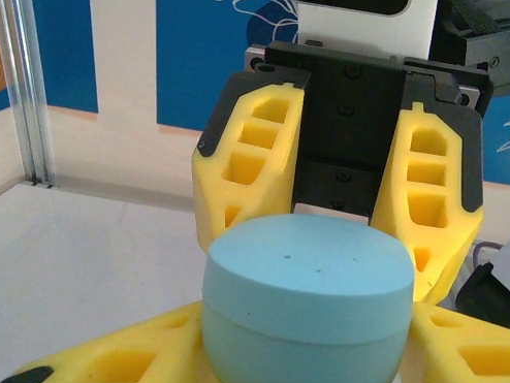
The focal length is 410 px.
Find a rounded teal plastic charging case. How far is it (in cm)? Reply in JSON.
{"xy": [307, 293], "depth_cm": 6.5}
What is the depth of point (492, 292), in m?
0.425
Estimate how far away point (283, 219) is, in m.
0.096
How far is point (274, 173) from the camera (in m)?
0.112
